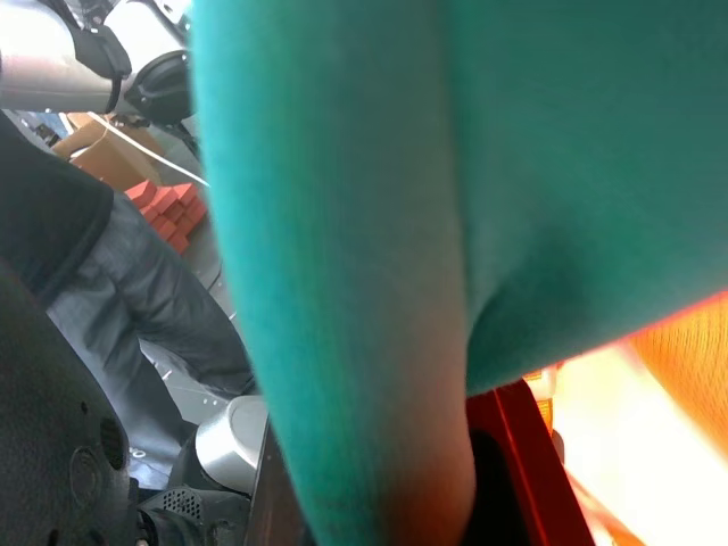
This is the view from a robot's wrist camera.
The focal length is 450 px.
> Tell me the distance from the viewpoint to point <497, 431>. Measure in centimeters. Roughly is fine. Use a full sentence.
Measured from the camera, point <497, 431> is 6 cm away.
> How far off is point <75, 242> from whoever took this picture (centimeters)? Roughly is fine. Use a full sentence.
The depth of point <75, 242> is 62 cm.
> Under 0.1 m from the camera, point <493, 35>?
Yes.
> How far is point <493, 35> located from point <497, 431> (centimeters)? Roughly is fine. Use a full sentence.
Measured point to point, point <493, 35> and point <497, 431> are 5 cm apart.
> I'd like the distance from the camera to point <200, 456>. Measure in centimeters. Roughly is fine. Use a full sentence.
Measured from the camera, point <200, 456> is 45 cm away.
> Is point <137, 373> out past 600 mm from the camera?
Yes.
